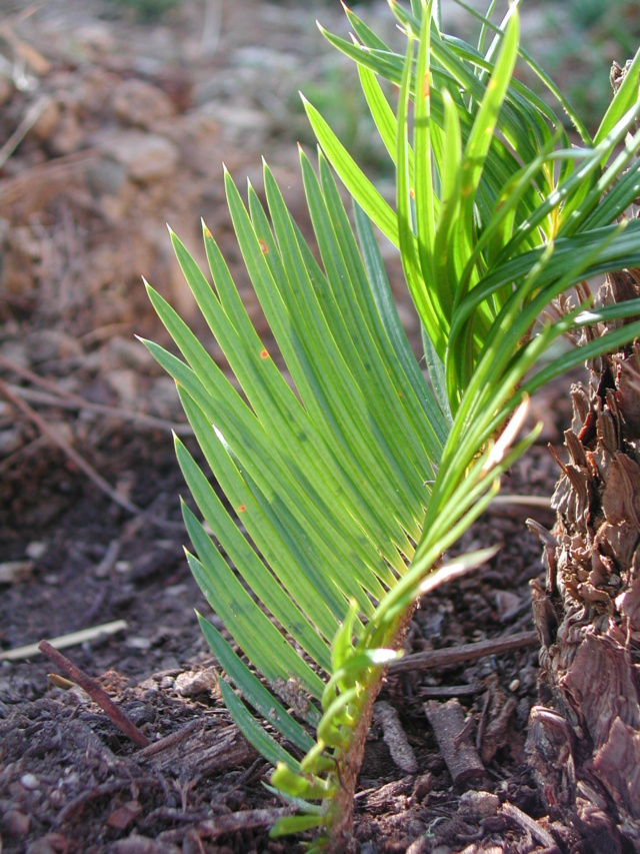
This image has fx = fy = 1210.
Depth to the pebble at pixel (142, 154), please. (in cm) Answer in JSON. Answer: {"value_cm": 88.7}
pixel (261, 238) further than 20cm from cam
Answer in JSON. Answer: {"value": true}
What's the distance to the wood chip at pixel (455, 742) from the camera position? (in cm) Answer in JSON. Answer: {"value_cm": 50.9}
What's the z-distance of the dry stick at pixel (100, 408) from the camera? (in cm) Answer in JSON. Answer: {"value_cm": 72.6}
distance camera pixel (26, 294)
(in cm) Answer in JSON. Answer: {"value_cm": 79.2}
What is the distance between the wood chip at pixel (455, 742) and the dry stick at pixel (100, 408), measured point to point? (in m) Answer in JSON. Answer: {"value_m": 0.322}
